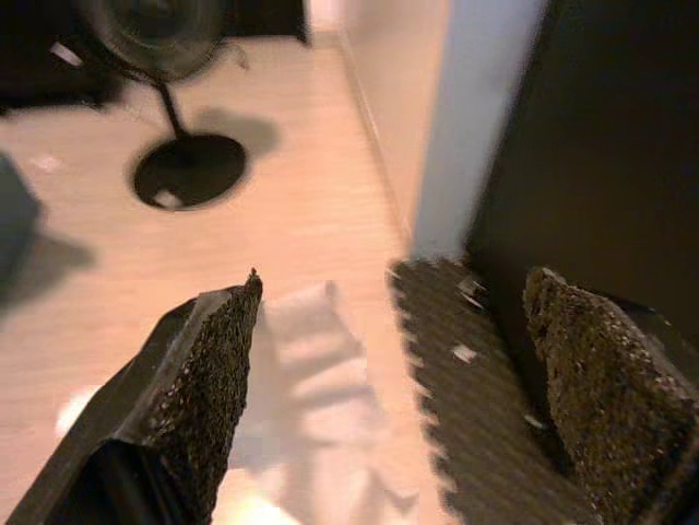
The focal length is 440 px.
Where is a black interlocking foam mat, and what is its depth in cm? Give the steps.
Pixel: (463, 404)
Edge pixels: (421, 422), (515, 375)
Size in pixels = sqrt((515 - 421)^2 + (422 - 375)^2) = 105 px
Physical size: about 19.9 cm
Depth = focal length * physical size / size in pixels = 440 * 19.9 / 105 = 83.4 cm
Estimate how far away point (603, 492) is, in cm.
7.4
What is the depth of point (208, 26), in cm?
91.1
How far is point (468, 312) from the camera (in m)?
0.92
